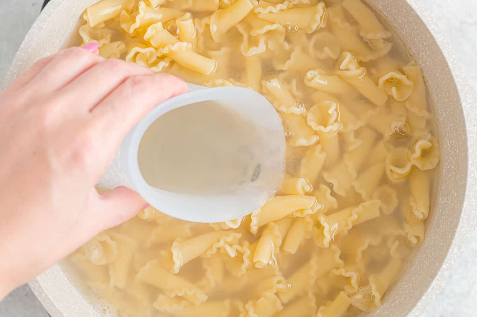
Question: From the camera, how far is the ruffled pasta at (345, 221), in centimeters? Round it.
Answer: Approx. 42 cm

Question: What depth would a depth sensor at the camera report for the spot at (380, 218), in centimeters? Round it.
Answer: Approx. 43 cm

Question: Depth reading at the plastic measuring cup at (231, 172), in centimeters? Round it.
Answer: Approx. 41 cm

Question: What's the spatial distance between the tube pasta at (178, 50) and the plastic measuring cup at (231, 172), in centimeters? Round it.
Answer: Approx. 8 cm

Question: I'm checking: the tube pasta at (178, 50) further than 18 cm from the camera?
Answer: Yes

